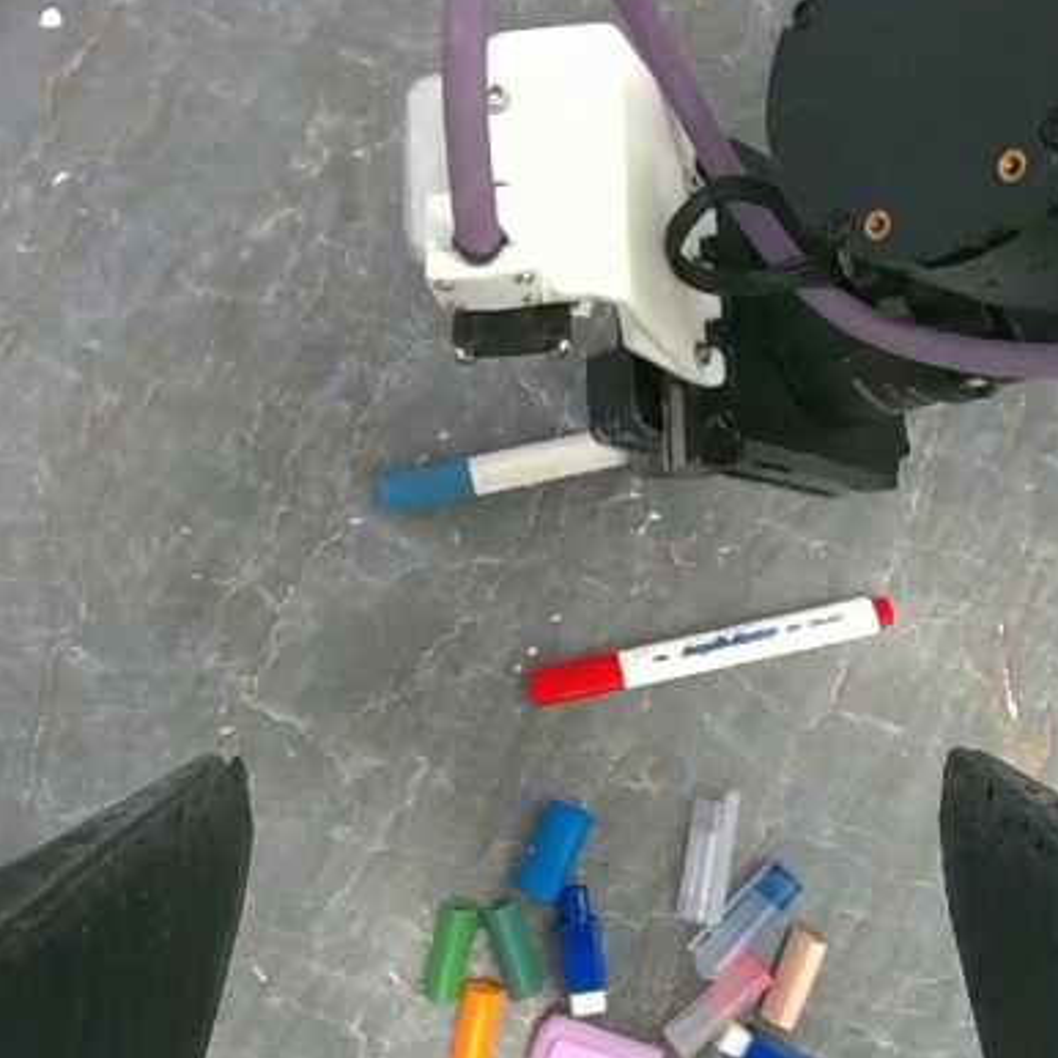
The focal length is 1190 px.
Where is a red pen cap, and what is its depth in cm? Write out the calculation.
Pixel: (590, 678)
Opposite edges: (529, 691), (620, 670)
Span in pixels = sqrt((620 - 529)^2 + (691 - 670)^2) = 93 px
Actual span: about 3.0 cm
Distance from the camera = focal length * actual span / span in pixels = 1190 * 3.0 / 93 = 38.4 cm
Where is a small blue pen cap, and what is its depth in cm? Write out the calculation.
Pixel: (557, 842)
Opposite edges: (534, 898), (573, 808)
Span in pixels = sqrt((573 - 534)^2 + (898 - 808)^2) = 98 px
Actual span: about 3.1 cm
Distance from the camera = focal length * actual span / span in pixels = 1190 * 3.1 / 98 = 37.6 cm
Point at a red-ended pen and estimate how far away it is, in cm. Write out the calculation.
Pixel: (840, 623)
Opposite edges: (529, 690), (890, 611)
Span in pixels = sqrt((890 - 529)^2 + (690 - 611)^2) = 370 px
Actual span: about 12.4 cm
Distance from the camera = focal length * actual span / span in pixels = 1190 * 12.4 / 370 = 39.9 cm
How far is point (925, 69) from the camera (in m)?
0.17
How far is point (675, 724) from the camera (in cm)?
39.6
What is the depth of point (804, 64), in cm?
18.5
